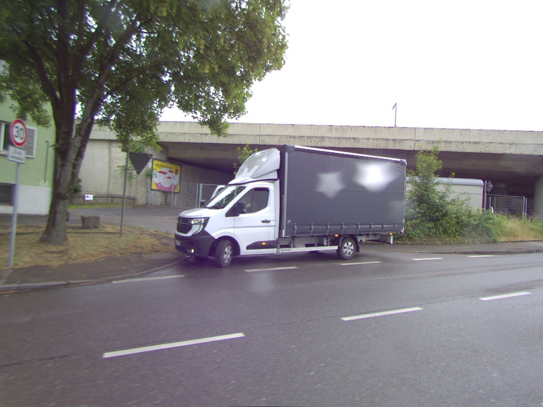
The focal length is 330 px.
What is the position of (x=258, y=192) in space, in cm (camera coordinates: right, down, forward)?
(-36, -30, 930)

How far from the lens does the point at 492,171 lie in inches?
1205

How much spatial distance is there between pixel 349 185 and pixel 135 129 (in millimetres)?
9757

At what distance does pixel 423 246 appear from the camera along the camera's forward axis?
14037 mm

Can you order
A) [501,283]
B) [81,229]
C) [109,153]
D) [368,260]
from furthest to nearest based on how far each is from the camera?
[109,153] > [81,229] > [368,260] > [501,283]

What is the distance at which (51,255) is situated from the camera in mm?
8304

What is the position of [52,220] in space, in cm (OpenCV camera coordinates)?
(-587, 44, 891)

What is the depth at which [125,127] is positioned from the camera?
45.2ft

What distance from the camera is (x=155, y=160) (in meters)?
30.7

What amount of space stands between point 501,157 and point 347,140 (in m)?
13.1

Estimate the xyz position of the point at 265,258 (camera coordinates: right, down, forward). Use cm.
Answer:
(-18, 148, 938)

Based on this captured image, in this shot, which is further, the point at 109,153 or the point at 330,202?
the point at 109,153

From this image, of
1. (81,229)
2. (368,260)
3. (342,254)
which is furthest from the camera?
(81,229)

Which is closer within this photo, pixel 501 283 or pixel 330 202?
pixel 501 283

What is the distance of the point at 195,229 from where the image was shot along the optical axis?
27.3 ft

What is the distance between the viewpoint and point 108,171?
30.3 meters

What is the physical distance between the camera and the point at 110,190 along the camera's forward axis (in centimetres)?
3026

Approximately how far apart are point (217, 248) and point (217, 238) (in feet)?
1.69

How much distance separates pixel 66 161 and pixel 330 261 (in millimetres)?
7633

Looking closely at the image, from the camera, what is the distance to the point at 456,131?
26.3 m

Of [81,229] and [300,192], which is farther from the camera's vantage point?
[81,229]

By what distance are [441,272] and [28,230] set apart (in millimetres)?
12162

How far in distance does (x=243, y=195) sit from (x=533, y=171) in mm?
30862
